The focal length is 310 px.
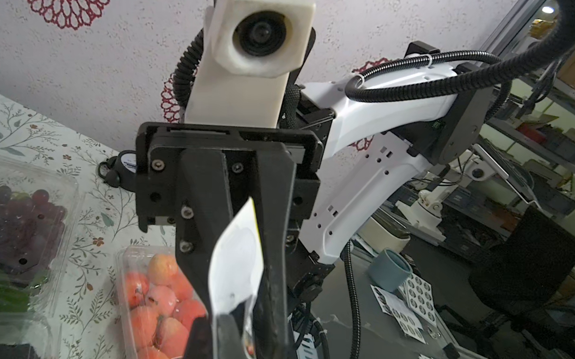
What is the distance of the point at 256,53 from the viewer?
12.5 cm

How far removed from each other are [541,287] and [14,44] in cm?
266.1

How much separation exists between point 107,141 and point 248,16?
28.33 inches

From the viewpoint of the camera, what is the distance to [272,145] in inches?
6.09

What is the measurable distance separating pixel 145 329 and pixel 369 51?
2.090 feet

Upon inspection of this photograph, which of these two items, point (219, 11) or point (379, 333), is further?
point (379, 333)

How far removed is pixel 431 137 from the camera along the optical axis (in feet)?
1.38

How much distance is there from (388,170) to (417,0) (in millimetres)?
408

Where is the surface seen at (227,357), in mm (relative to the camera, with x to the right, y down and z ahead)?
(-14, 36, 70)

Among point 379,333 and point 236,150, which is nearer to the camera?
point 236,150

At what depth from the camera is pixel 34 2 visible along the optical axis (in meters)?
0.53

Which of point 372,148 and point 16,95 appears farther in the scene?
point 16,95

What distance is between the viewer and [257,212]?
13.2 centimetres

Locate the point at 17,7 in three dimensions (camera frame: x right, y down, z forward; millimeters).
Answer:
(-564, -338, 529)

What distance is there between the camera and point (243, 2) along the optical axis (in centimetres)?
10.6

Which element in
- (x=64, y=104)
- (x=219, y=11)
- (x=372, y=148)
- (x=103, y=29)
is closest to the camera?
(x=219, y=11)

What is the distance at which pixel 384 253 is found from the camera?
868 millimetres

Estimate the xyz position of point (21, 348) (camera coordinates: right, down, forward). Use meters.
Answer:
(-0.228, 0.138, 0.238)

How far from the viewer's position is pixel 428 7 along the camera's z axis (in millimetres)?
676

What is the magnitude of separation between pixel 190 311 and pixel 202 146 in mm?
317

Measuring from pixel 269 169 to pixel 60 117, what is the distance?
74.4 cm

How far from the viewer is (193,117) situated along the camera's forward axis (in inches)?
6.37

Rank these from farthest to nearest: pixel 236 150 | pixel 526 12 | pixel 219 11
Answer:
1. pixel 526 12
2. pixel 236 150
3. pixel 219 11
